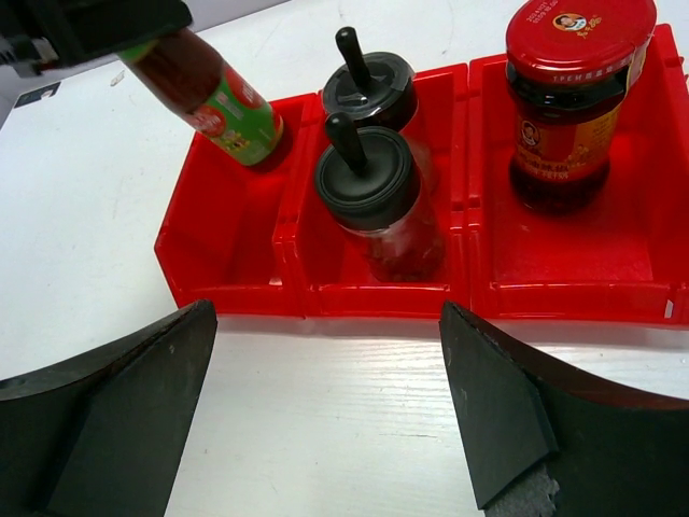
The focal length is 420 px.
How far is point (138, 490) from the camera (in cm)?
9.7
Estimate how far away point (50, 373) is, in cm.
8.4
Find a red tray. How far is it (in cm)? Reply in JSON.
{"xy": [250, 241], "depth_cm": 40.4}
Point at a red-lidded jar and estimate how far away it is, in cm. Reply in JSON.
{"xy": [575, 51], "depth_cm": 19.8}
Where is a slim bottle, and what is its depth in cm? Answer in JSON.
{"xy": [185, 72], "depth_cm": 26.0}
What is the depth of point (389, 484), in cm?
27.2
